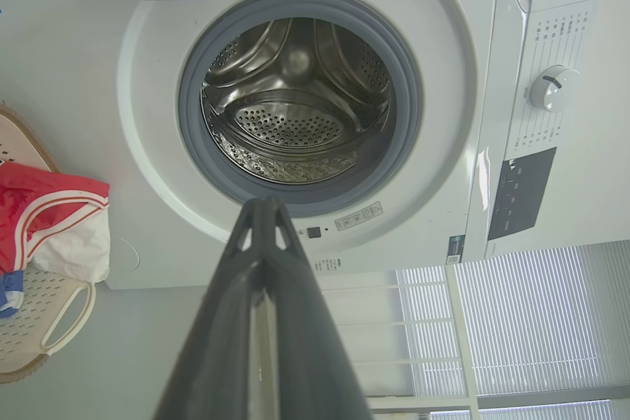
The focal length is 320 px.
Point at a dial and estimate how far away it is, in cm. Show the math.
Location: (551, 87)
Endpoints: (546, 110), (559, 65)
Span in pixels = sqrt((559 - 546)^2 + (110 - 65)^2) = 47 px
Real span ≈ 5.7 cm
Distance = focal length * real span / span in pixels = 320 * 5.7 / 47 = 38.8 cm
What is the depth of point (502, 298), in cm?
177.5
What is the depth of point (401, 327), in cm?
192.1
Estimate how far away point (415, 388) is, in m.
1.823
